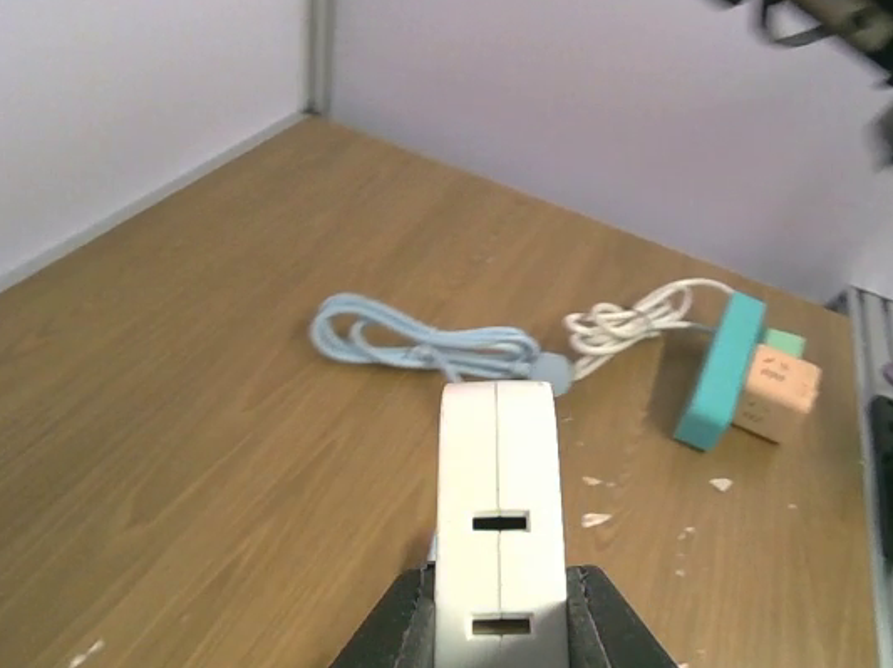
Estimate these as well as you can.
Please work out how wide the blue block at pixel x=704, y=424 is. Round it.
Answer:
My estimate is 0.04 m.
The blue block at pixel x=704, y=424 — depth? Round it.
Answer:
It's about 0.52 m away.
